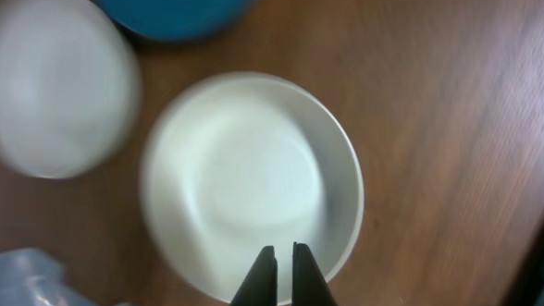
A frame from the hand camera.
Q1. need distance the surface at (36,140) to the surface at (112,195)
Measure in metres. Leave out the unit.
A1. 0.111

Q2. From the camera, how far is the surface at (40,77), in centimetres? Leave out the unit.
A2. 37.3

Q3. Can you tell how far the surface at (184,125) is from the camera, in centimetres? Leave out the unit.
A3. 31.7

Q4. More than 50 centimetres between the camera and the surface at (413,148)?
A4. nope

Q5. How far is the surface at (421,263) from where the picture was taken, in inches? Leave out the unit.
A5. 10.4

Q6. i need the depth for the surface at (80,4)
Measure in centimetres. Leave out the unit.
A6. 31.2

